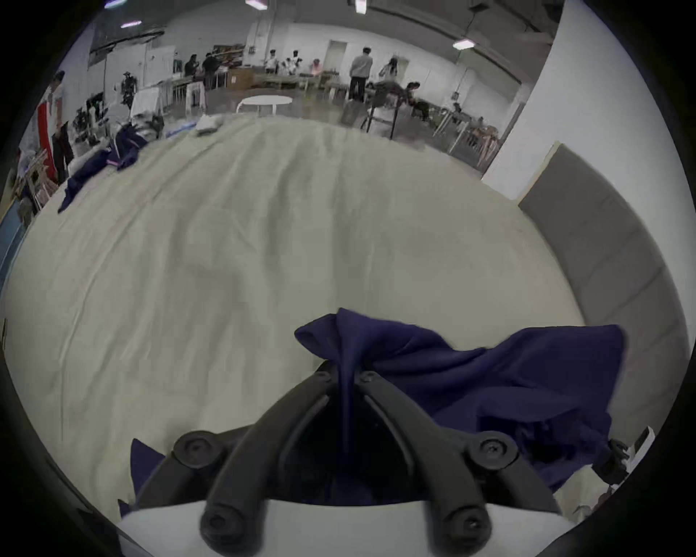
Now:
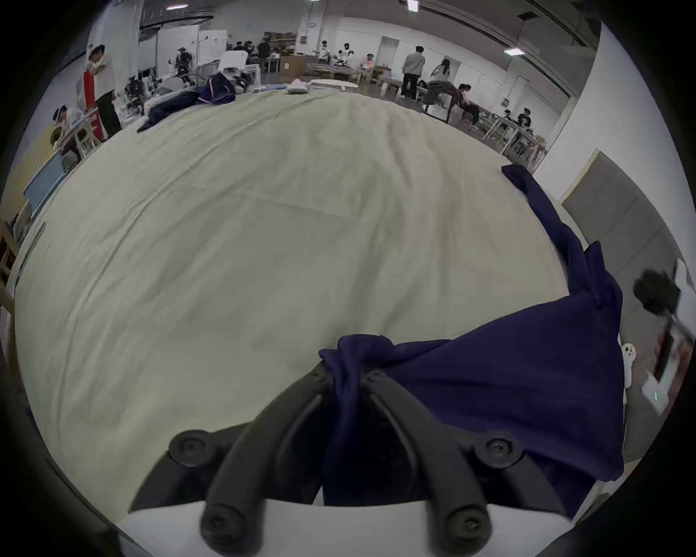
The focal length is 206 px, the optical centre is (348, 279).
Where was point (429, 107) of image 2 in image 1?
[374, 110]
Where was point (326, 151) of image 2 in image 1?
[190, 250]
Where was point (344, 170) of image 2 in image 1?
[202, 286]
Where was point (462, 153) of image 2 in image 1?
[388, 181]
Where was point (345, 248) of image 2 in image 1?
[197, 417]
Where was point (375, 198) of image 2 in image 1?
[229, 333]
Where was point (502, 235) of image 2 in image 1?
[422, 321]
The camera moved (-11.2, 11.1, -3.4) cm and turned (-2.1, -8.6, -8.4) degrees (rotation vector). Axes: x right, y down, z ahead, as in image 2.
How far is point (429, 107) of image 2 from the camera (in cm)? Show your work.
Match in image 1: (374, 110)
Lens distortion: too large to triangulate
Estimated depth ~ 194.8 cm
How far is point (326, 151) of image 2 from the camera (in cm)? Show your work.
Match in image 1: (190, 250)
Lens distortion: too large to triangulate
Estimated depth ~ 24.7 cm
